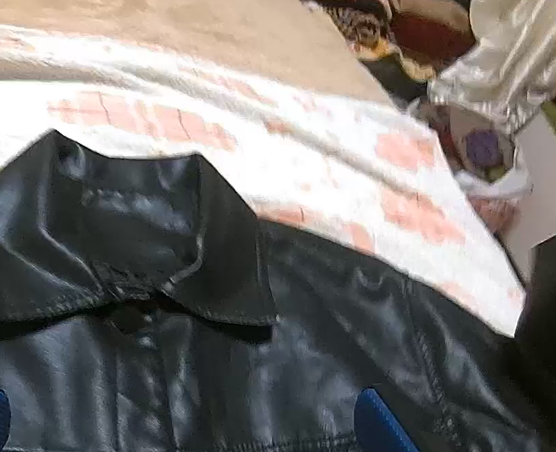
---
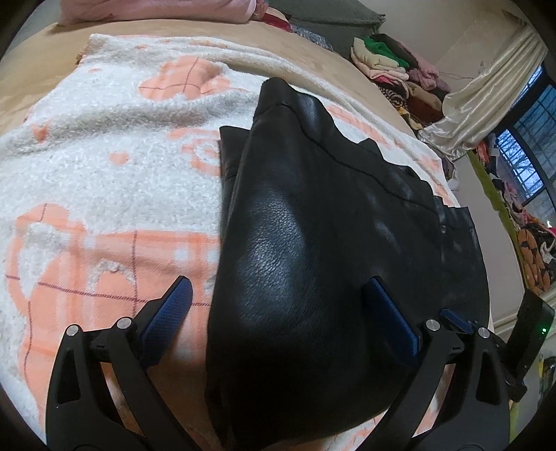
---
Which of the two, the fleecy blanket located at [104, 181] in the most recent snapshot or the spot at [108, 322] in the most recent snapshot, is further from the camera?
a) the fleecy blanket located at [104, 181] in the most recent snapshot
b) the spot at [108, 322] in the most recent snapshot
a) the fleecy blanket located at [104, 181] in the most recent snapshot
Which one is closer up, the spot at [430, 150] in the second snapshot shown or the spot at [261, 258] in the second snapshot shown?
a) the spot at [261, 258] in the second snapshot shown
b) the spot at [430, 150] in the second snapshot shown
a) the spot at [261, 258] in the second snapshot shown
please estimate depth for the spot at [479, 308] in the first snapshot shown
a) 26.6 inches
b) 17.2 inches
b) 17.2 inches
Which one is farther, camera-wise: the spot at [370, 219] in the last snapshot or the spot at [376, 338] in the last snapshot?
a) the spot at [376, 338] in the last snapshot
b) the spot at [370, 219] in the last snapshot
b) the spot at [370, 219] in the last snapshot
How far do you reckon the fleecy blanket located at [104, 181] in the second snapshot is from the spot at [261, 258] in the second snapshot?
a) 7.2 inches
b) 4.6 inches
b) 4.6 inches
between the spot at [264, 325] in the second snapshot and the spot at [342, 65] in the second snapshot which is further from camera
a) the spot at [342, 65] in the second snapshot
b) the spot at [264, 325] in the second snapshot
a) the spot at [342, 65] in the second snapshot
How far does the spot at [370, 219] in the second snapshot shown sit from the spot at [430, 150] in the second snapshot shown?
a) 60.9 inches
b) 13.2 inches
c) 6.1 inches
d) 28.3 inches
d) 28.3 inches
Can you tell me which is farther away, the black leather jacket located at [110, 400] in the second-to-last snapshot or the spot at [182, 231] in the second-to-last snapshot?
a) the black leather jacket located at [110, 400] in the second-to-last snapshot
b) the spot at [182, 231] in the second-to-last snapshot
b) the spot at [182, 231] in the second-to-last snapshot
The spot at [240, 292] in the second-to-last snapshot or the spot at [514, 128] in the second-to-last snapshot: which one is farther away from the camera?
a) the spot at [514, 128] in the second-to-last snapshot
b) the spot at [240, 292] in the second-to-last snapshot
a) the spot at [514, 128] in the second-to-last snapshot
